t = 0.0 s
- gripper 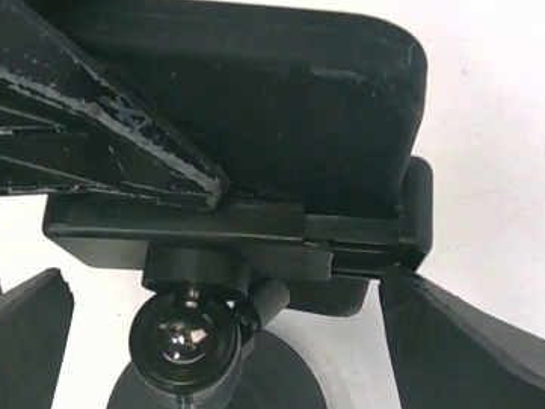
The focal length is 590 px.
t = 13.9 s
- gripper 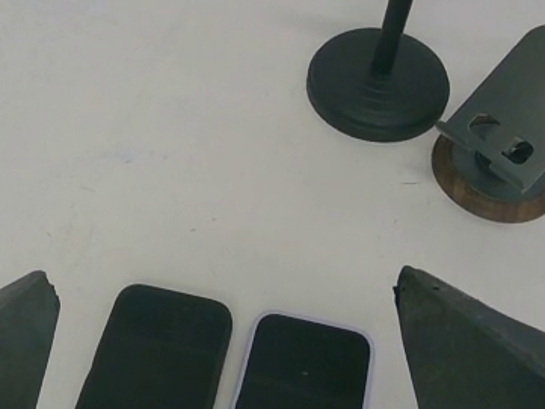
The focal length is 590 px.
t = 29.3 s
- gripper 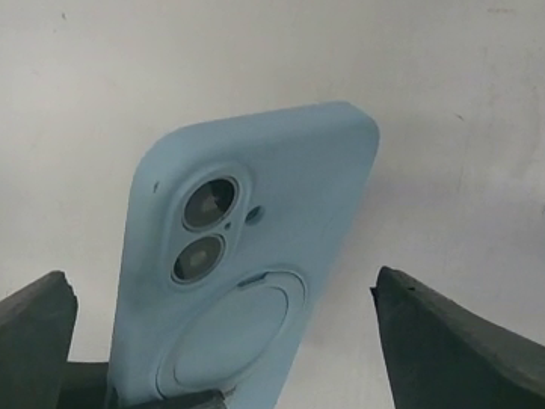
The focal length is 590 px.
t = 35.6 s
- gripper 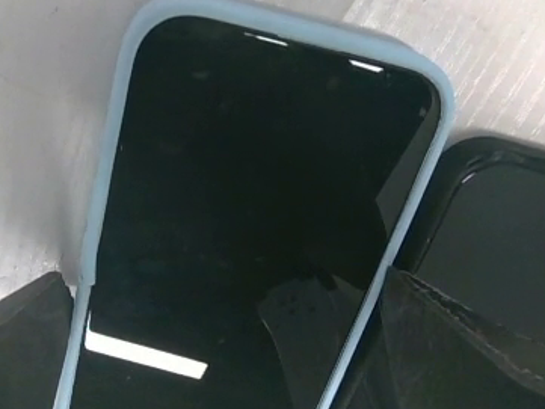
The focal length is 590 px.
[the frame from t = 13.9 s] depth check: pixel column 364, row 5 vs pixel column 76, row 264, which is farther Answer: pixel column 364, row 5
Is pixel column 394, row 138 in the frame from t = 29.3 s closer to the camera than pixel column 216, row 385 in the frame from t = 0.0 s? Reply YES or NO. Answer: NO
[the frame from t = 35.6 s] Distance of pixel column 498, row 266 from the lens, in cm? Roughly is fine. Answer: about 16 centimetres
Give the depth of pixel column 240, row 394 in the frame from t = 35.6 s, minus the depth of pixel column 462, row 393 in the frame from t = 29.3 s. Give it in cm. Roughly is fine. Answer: 7 centimetres
